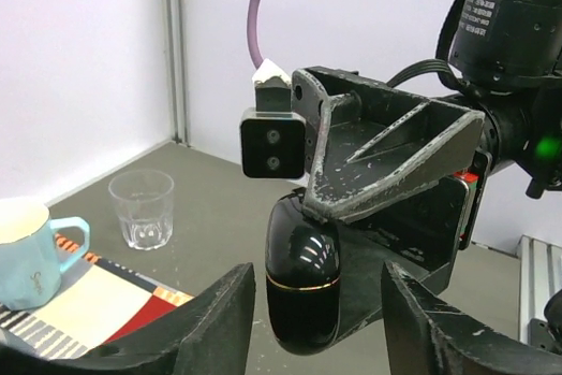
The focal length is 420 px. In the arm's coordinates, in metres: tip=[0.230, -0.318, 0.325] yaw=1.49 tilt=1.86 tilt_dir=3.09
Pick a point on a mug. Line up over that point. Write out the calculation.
Mug: pixel (11, 250)
Spot straight below the gripper: (315, 273)
Offset right in the image ≈ -0.294 m
Offset up in the image ≈ 0.216 m
Image right, in the arm's axes = (cos(yaw), sin(yaw)) = (cos(1.49), sin(1.49)) = (0.081, 0.997)
Image up, in the arm's axes = (-sin(yaw), cos(yaw)) = (-0.997, 0.081)
Move = offset right × image right + offset up × image up = -0.294 × (0.081, 0.997) + 0.216 × (-0.997, 0.081) = (-0.239, -0.276) m
New position = tip + move = (0.230, -0.318) + (-0.239, -0.276) = (-0.009, -0.594) m
Distance to move = √((-0.239)² + (-0.276)²) = 0.365 m
Lined up before the move (within 0.02 m)? 0.365 ≥ 0.02, so no
